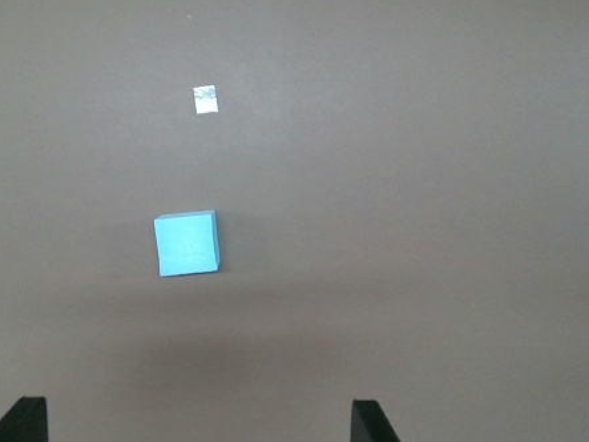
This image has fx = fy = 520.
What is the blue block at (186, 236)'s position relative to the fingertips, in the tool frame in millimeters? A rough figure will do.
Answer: 40 mm to the left, 6 mm up, 383 mm forward.
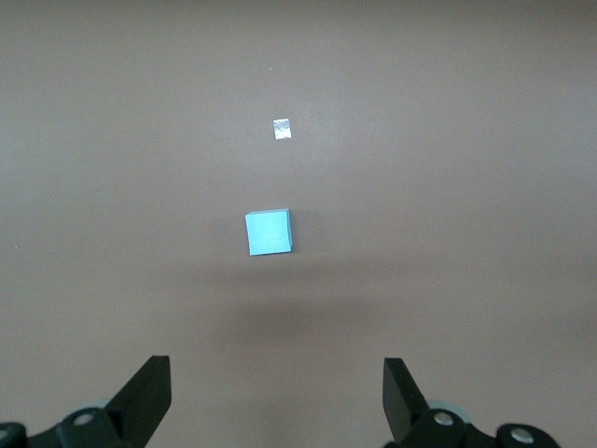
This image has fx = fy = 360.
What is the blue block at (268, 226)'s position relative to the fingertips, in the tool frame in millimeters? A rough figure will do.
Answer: 40 mm to the left, 32 mm up, 376 mm forward.
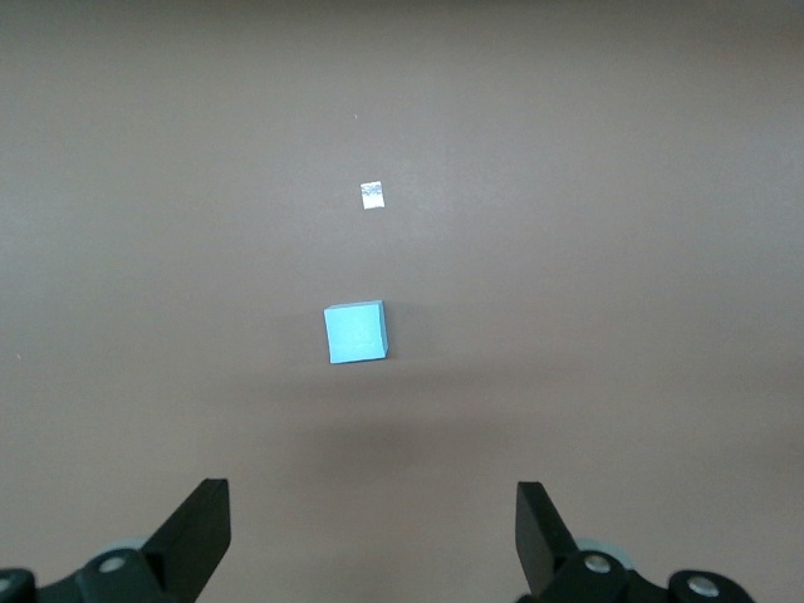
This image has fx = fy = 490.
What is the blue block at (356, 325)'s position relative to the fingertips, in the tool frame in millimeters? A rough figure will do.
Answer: 46 mm to the left, 8 mm up, 380 mm forward.
